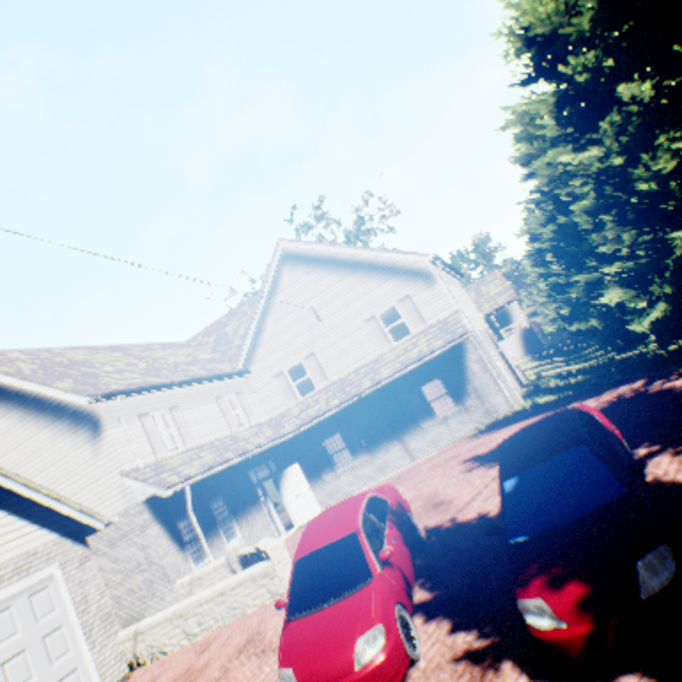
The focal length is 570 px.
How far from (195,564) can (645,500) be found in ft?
47.9

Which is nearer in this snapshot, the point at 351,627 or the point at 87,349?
the point at 351,627

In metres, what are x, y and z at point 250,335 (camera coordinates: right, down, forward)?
(-4.32, -0.34, 26.36)

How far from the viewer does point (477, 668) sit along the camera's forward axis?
7.88m

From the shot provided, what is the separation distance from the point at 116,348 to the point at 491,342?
60.9 feet

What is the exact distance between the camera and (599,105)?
13865mm

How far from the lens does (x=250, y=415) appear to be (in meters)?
25.2

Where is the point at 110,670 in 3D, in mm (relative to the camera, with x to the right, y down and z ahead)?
(-5431, 7574, 13741)

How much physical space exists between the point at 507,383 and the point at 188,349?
1626 centimetres

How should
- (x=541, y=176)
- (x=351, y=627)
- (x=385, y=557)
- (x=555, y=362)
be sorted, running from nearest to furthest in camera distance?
(x=351, y=627)
(x=385, y=557)
(x=541, y=176)
(x=555, y=362)

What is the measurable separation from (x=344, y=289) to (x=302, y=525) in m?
10.3

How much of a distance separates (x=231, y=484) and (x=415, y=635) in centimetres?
1371

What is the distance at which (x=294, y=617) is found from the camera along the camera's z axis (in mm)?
9282

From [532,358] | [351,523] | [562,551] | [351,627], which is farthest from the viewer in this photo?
[532,358]

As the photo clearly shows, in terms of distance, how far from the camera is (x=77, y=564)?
14176mm

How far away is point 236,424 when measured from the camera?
23.8m

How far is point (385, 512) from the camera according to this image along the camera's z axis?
11005mm

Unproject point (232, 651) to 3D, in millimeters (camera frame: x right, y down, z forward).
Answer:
(-2176, 5943, 11679)

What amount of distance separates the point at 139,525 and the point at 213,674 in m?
6.94

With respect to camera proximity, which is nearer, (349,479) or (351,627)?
(351,627)

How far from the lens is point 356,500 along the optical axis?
36.0 ft

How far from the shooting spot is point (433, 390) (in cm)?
2838

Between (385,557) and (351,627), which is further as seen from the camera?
(385,557)
